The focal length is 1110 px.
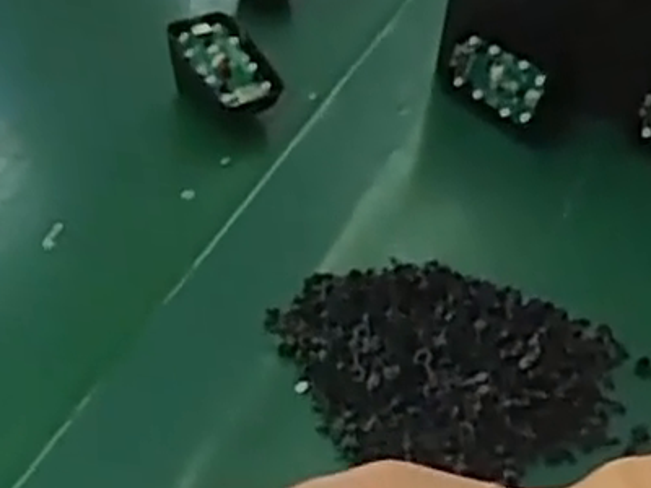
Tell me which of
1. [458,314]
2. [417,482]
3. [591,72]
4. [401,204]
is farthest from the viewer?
[591,72]

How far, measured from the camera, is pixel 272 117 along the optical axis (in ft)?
2.010

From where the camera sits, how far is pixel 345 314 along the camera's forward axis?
0.455 m

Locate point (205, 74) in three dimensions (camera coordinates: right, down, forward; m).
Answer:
(-0.063, -0.089, 0.582)

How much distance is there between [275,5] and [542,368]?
34.3 centimetres

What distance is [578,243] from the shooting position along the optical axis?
22.42 inches

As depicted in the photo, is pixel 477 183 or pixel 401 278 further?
pixel 477 183

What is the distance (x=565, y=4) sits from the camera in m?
0.679

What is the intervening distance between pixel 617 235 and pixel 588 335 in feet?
0.376

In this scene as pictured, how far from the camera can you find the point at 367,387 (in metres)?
0.427

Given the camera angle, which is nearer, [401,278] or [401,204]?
[401,278]

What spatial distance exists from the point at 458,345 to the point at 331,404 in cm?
6.0

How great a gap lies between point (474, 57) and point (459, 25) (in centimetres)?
8.4

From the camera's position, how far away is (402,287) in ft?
1.557

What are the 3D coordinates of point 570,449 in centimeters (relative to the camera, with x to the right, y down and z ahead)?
(9.2, 7.8, 42.4)

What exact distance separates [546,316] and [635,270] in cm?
13.3

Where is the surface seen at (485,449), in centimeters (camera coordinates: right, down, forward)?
(5.9, 7.5, 41.1)

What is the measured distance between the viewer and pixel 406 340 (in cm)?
44.7

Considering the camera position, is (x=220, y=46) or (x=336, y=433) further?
(x=220, y=46)

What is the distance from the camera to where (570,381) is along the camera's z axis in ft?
1.452

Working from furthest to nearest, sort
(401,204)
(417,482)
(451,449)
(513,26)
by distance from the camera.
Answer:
(513,26)
(401,204)
(451,449)
(417,482)

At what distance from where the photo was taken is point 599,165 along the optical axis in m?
0.584

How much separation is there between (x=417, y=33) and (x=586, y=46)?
4.91 inches
